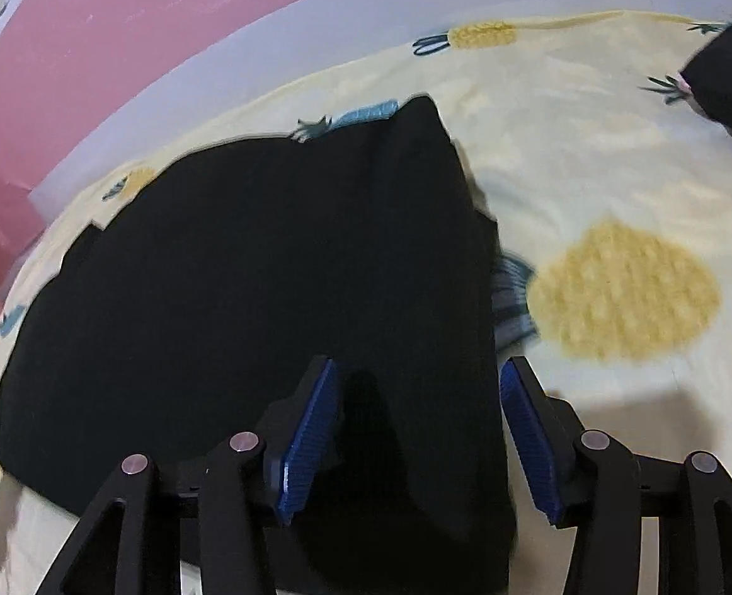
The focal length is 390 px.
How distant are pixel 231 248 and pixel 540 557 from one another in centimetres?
21.3

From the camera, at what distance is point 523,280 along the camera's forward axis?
21.4 centimetres

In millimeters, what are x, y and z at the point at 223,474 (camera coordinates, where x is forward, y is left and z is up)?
(69, 30, -36)

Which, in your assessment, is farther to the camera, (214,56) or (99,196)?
(99,196)

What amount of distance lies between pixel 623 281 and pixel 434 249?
11.3cm

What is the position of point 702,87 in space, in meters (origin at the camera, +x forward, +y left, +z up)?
(0.223, -0.314, 0.197)

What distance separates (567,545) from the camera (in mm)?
116

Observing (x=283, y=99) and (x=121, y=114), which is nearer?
(x=283, y=99)

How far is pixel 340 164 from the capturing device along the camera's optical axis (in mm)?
236

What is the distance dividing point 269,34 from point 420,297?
631 millimetres

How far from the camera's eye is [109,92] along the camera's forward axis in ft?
2.04

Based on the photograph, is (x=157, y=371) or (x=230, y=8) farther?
(x=230, y=8)

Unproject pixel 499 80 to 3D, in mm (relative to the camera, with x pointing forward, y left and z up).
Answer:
(401, -158, 265)

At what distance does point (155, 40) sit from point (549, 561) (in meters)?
0.88

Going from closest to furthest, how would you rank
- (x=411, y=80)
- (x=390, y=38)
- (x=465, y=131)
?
(x=465, y=131), (x=411, y=80), (x=390, y=38)

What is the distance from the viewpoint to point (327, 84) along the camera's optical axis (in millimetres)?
563

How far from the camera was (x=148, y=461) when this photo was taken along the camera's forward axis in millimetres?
72

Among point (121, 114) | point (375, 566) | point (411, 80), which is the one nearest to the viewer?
point (375, 566)

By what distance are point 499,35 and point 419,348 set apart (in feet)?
1.89

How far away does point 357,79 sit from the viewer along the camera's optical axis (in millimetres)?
534

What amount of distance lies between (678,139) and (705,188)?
0.08 metres

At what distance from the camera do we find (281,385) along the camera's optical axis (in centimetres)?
15.5

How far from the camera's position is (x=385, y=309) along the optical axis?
0.535 ft
